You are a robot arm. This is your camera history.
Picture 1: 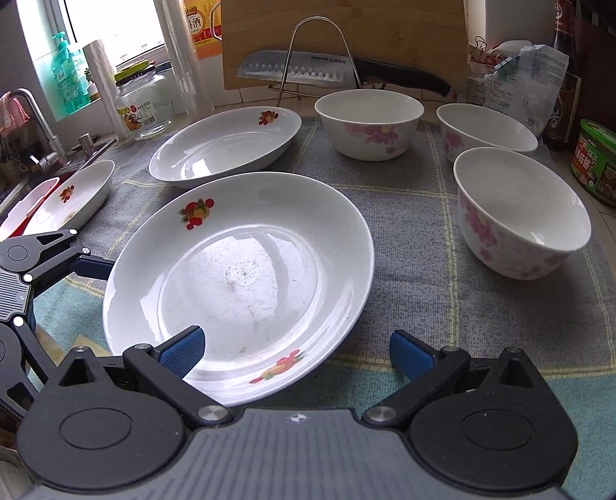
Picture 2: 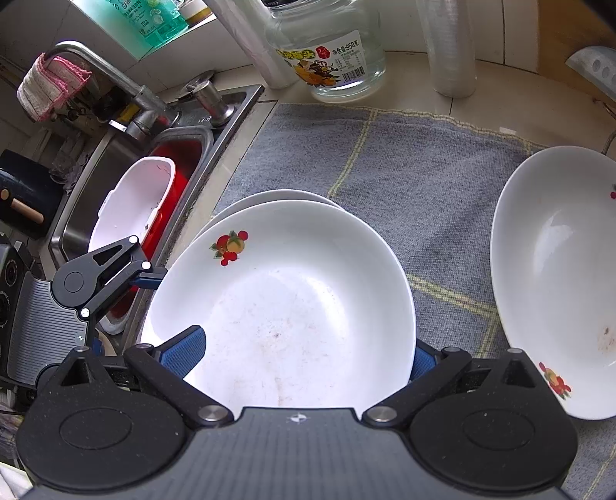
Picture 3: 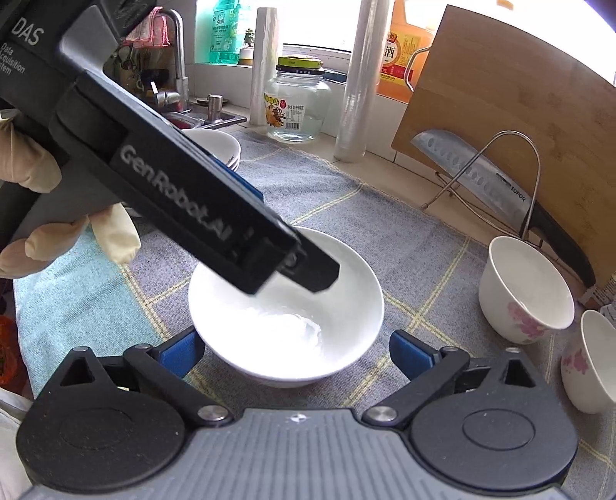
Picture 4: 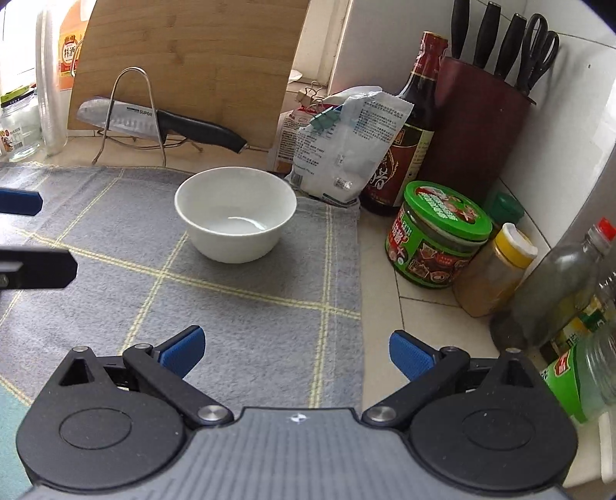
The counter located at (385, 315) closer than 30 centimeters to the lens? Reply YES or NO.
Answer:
YES
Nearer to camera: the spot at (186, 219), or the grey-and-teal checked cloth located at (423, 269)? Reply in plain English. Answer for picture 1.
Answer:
The grey-and-teal checked cloth located at (423, 269), I think.
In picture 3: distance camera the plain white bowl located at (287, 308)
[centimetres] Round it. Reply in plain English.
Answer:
The camera is 17 centimeters from the plain white bowl located at (287, 308).
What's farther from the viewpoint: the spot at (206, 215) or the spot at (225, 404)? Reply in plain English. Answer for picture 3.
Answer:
My answer is the spot at (225, 404).
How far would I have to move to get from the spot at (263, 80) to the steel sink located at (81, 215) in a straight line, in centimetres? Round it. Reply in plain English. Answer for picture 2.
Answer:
Just about 65 centimeters.
